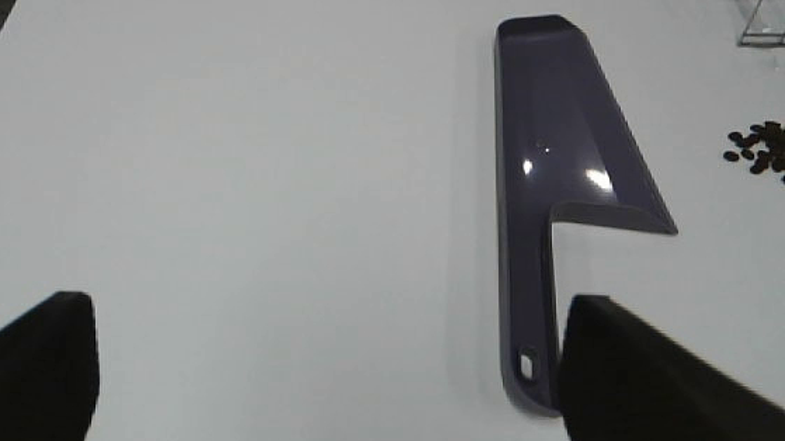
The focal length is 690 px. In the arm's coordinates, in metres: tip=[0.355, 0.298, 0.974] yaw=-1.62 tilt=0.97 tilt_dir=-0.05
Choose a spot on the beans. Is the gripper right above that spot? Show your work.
Beans: pixel (773, 139)
Where the gripper would land: below the image
Offset right in the image ≈ 0.295 m
Offset up in the image ≈ 0.231 m
Image right, in the arm's axes = (cos(yaw), sin(yaw)) = (cos(-1.62), sin(-1.62)) = (-0.049, -0.999)
Image up, in the arm's axes = (-sin(yaw), cos(yaw)) = (0.999, -0.049)
Move = offset right · image right + offset up · image up = 0.295 · (-0.049, -0.999) + 0.231 · (0.999, -0.049) = (0.216, -0.306) m
New position = tip + move = (0.355, 0.298) + (0.216, -0.306) = (0.571, -0.008) m
Length of the move = √(0.216² + (-0.306)²) = 0.375 m
Lined up (within 0.02 m)? 0.375 ≥ 0.02, so no
